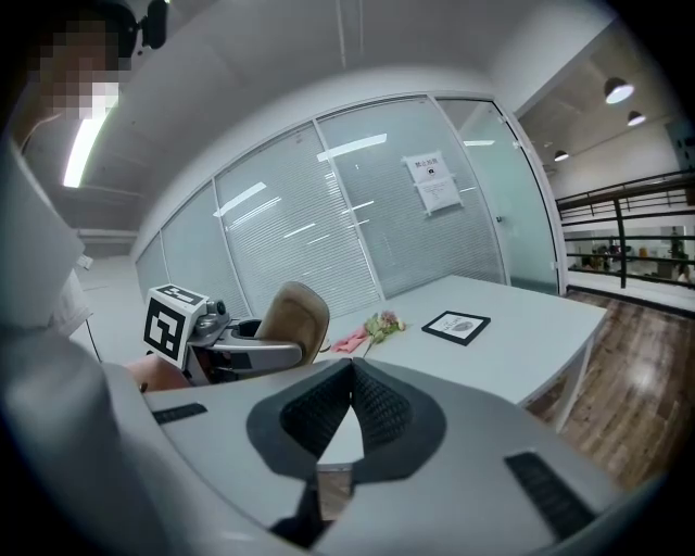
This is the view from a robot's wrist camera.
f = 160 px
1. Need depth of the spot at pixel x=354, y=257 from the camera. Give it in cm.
Looks like 116.9 cm.
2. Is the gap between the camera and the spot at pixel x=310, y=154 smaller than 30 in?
nope
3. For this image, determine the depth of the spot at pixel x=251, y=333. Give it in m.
The depth is 0.207 m.
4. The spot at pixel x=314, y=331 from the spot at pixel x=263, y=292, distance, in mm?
Straight line: 1282 mm.
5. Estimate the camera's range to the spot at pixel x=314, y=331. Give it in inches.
It's roughly 6.7 in from the lens.
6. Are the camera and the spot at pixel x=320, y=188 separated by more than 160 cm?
nope
